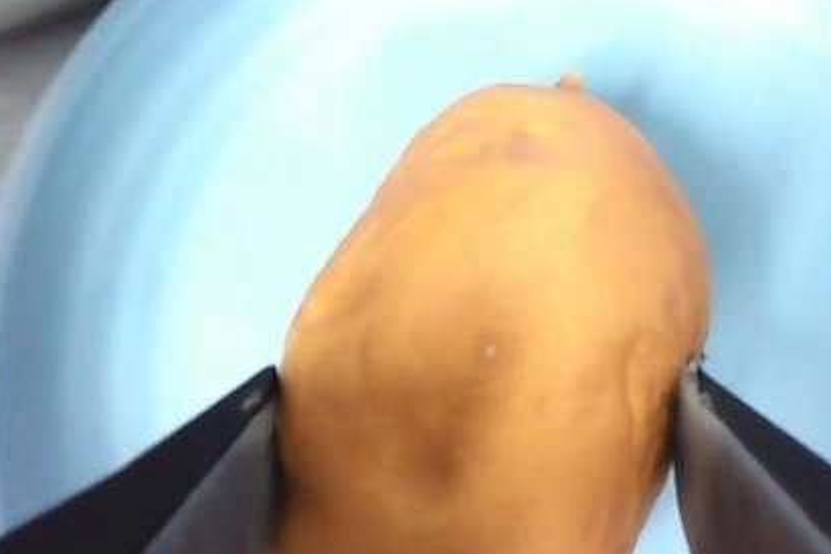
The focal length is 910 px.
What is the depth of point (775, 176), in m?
0.174
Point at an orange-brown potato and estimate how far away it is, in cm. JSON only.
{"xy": [496, 334], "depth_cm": 10.6}
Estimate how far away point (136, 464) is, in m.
0.099
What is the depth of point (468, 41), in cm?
18.6
